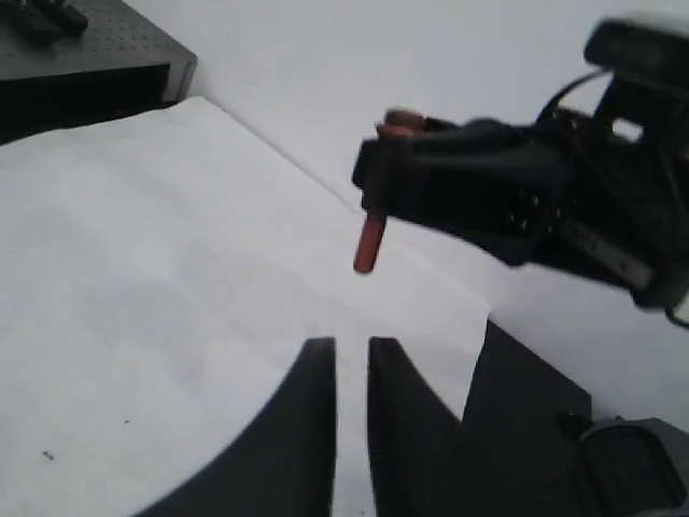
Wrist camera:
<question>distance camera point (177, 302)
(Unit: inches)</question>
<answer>21</answer>
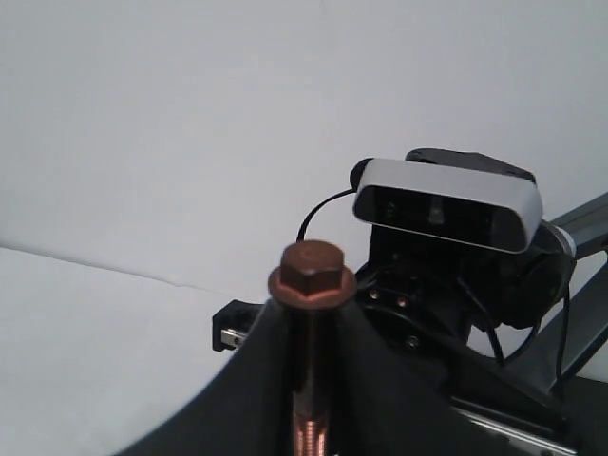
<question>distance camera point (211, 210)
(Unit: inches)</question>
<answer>28</answer>
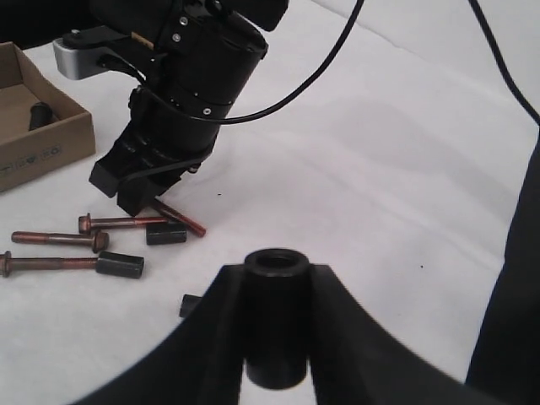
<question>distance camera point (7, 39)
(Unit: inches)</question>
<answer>20</answer>
